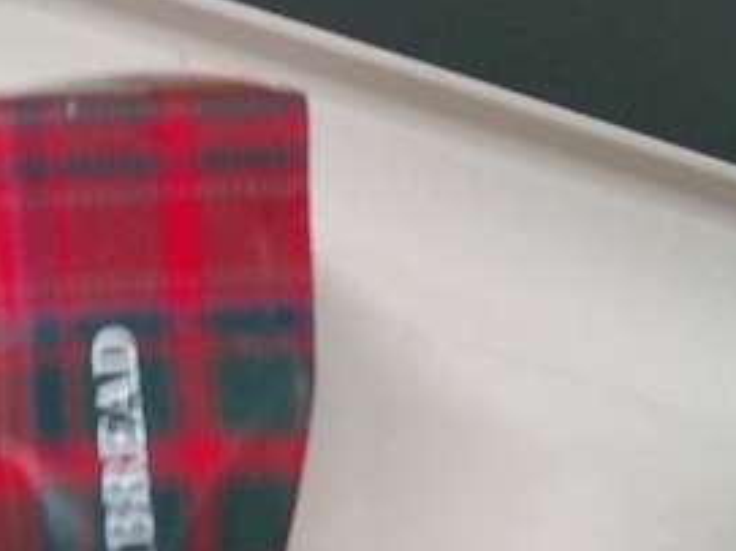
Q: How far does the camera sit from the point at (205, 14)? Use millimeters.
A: 210 mm.
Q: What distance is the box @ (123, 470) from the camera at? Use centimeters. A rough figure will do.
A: 9 cm from the camera.
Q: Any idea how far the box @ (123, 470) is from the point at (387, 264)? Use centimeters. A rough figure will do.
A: I get 13 cm.
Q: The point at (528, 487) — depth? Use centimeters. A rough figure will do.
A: Roughly 22 cm from the viewpoint.
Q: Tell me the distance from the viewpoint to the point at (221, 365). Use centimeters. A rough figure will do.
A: It's roughly 9 cm from the lens.
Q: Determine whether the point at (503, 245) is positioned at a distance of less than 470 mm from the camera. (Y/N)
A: Y.
